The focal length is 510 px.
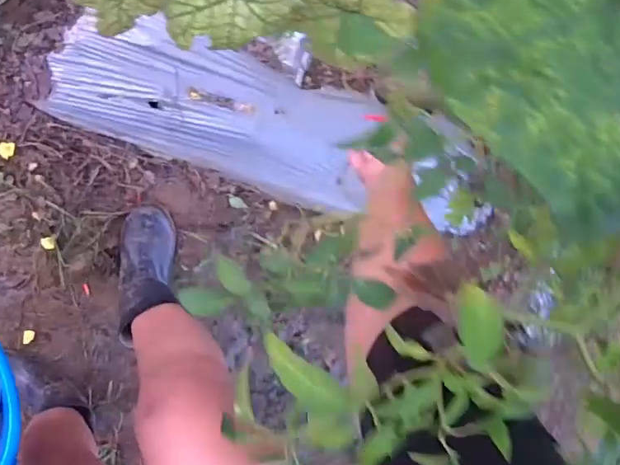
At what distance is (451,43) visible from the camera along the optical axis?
14.2 cm

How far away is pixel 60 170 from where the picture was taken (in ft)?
2.684

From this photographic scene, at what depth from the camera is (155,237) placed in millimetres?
946

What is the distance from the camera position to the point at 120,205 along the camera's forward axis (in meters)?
0.896

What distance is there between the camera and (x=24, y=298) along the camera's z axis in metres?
0.893

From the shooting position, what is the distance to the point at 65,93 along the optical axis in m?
0.752
